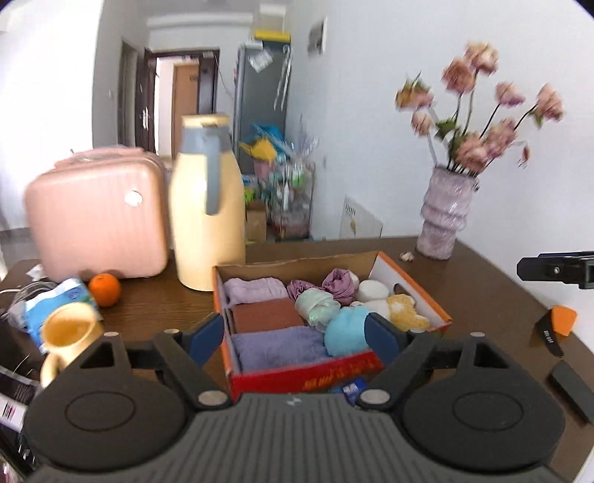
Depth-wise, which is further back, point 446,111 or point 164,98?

Seen from the camera, of point 446,111 and point 164,98 the further one is point 164,98.

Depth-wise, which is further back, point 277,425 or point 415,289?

Seen from the camera, of point 277,425 and point 415,289 the further one is point 415,289.

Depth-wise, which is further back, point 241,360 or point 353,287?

Seen from the camera, of point 241,360 and point 353,287 the further one is point 353,287.

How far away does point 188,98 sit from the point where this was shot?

Point 188,98 appears at a camera distance of 402.3 cm.

